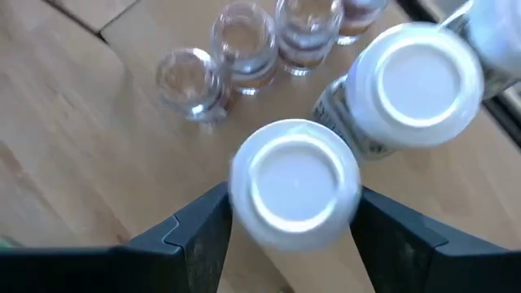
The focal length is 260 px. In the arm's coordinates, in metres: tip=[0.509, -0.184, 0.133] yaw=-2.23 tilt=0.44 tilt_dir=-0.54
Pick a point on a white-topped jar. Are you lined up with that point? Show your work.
White-topped jar: pixel (295, 175)
Going straight down, the gripper lands at: (289, 190)
Gap right in the picture ≈ 0.002 m
Gap up in the picture ≈ 0.008 m
Picture right, in the arm's axes = (cos(yaw), sin(yaw)) = (cos(-2.23), sin(-2.23)) = (-0.612, -0.790)
Picture up, in the arm's axes = (-sin(yaw), cos(yaw)) = (0.790, -0.612)
Move = gap right · picture right + gap up · picture up = 0.002 · (-0.612, -0.790) + 0.008 · (0.790, -0.612) = (0.005, -0.006) m
New position = tip + move = (0.509, -0.184) + (0.005, -0.006) = (0.514, -0.190) m
Distance to move = √(0.005² + (-0.006)²) = 0.008 m
Lined up (within 0.02 m)? 0.008 < 0.02, so yes
